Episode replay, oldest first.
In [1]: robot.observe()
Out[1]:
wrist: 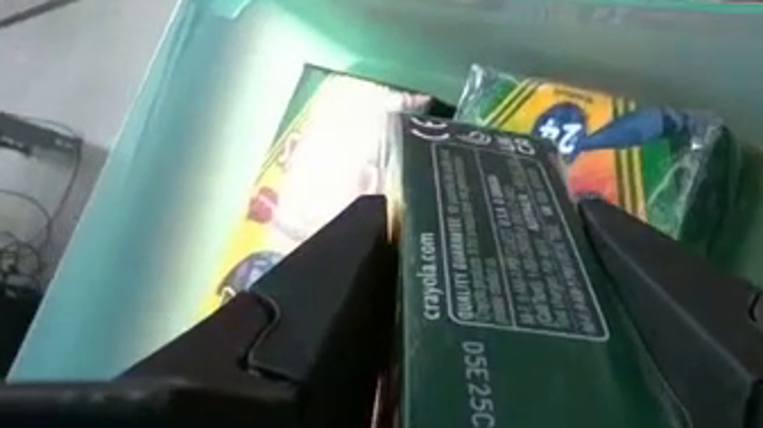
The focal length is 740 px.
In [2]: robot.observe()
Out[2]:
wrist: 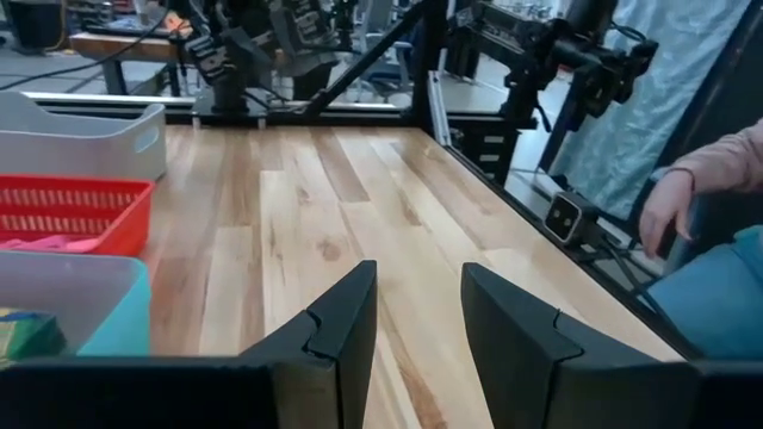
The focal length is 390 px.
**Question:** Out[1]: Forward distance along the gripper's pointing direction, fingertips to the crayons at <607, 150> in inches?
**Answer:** Roughly 2.1in ahead of the tips.

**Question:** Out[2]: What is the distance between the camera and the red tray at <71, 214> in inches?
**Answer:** About 13.8in from the camera.

